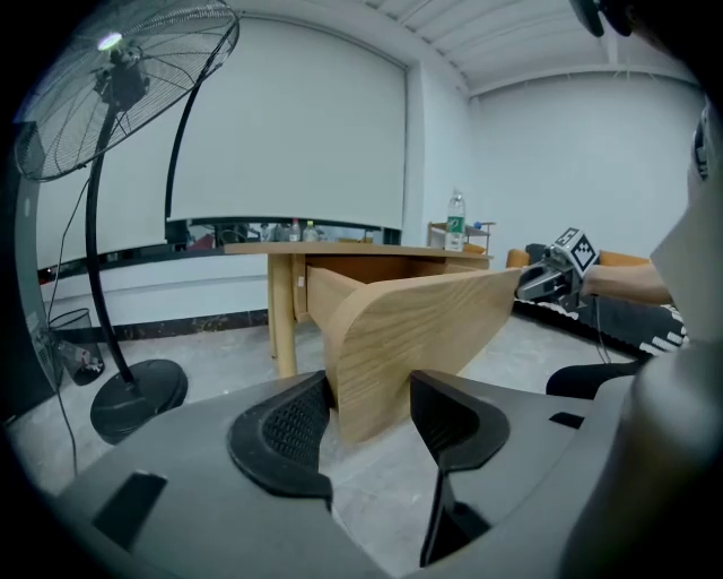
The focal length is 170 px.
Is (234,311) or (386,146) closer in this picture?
(234,311)

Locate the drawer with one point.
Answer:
[418,327]

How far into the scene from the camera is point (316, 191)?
1.03m

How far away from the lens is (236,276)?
756 millimetres

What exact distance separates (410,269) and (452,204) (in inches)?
11.81

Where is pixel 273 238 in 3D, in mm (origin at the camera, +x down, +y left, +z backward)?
(-335, 595, -1014)

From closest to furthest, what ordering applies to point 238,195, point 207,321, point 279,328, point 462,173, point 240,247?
1. point 240,247
2. point 279,328
3. point 207,321
4. point 238,195
5. point 462,173

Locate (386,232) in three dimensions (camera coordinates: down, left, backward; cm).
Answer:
(-56.2, -21.2, -163.0)

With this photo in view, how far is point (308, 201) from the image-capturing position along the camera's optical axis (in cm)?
101.9

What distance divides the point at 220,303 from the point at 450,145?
2.27m

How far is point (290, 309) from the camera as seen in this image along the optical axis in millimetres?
268

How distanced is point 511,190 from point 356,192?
1.69m

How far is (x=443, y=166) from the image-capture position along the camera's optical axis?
1.31 m

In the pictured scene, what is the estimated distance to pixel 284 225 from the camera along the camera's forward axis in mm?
1003

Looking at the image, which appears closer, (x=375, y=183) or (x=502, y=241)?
(x=375, y=183)

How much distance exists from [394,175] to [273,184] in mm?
981

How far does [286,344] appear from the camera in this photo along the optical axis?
0.27 metres

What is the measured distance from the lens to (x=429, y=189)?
4.208 ft
